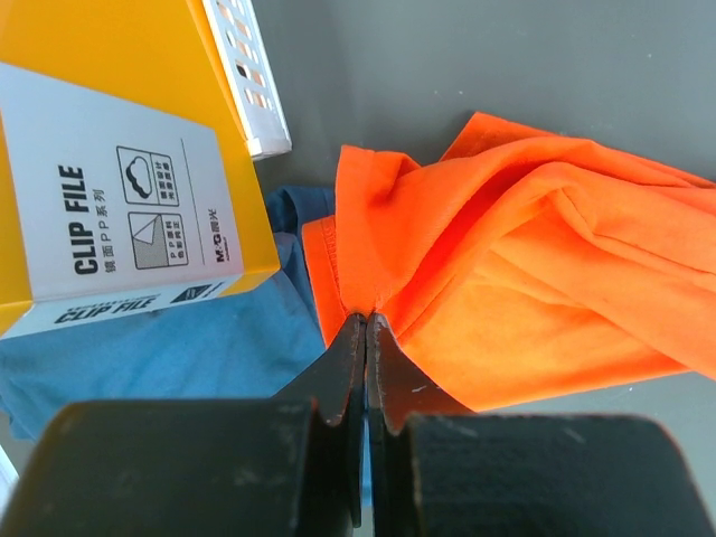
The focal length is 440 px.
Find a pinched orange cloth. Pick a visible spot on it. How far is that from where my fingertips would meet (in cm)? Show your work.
Where the fingertips would meet: pixel (366, 325), depth ≈ 14.9 cm
Pinched orange cloth: pixel (535, 265), depth ≈ 26.2 cm
Ahead = object depth - fingertip depth = 26.2 - 14.9 = 11.3 cm
Right of the fingertips ≈ 10.2 cm
Down from the fingertips ≈ -2.1 cm
Distance = √(ahead² + right² + down²) = √(11.3² + 10.2² + (-2.1)²) = 15.4 cm
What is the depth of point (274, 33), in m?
0.25
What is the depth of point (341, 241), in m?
0.18
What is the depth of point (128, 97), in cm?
12.3
